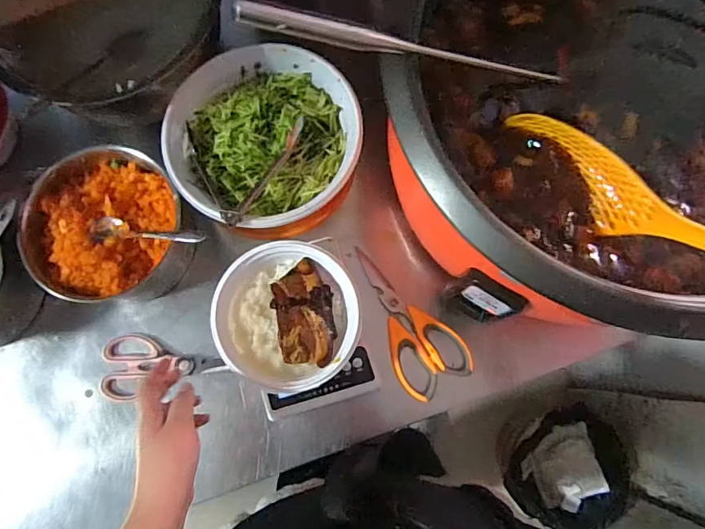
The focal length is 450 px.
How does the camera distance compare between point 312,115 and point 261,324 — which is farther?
point 312,115

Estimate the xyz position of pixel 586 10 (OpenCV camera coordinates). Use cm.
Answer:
(25.3, -27.7, 51.6)

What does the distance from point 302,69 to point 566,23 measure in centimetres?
31.3

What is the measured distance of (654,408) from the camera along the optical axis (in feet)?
3.62

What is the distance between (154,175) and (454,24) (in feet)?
1.29

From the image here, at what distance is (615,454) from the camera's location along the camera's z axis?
3.902ft

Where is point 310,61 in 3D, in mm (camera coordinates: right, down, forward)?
(-57, -264, 592)

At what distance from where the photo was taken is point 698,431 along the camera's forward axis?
1037 millimetres

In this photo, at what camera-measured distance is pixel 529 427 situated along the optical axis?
4.046 ft

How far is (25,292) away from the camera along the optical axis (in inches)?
22.59

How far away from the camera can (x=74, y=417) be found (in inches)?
22.98

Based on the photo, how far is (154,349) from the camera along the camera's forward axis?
23.04 inches

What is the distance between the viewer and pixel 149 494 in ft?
1.30

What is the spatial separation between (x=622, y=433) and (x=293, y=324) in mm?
1048

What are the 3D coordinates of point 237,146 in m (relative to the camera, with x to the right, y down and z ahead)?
(-0.148, -0.150, 0.568)

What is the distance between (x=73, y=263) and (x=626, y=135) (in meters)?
0.63

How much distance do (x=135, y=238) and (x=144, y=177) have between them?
0.08 m

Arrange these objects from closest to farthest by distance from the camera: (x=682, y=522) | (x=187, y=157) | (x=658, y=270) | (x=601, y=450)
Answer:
(x=658, y=270), (x=187, y=157), (x=682, y=522), (x=601, y=450)

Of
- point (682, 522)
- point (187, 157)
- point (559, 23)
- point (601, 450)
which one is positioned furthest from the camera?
point (601, 450)

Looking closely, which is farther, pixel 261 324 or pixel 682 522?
pixel 682 522

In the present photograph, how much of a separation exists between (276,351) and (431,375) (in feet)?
0.69

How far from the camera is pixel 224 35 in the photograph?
1.905 ft
